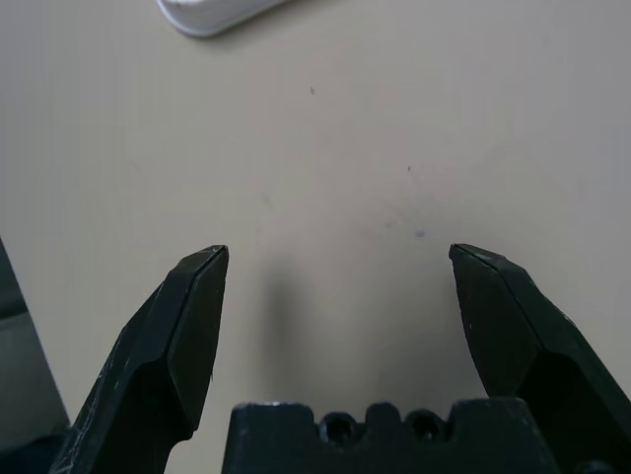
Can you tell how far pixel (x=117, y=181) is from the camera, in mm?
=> 161 millimetres
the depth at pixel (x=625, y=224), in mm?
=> 157 millimetres
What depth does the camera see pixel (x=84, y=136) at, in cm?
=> 16.3 centimetres
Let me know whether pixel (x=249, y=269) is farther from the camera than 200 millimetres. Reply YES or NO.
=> NO
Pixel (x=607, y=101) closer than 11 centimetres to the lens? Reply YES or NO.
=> NO
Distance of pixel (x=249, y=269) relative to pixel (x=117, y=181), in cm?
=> 6.7 centimetres
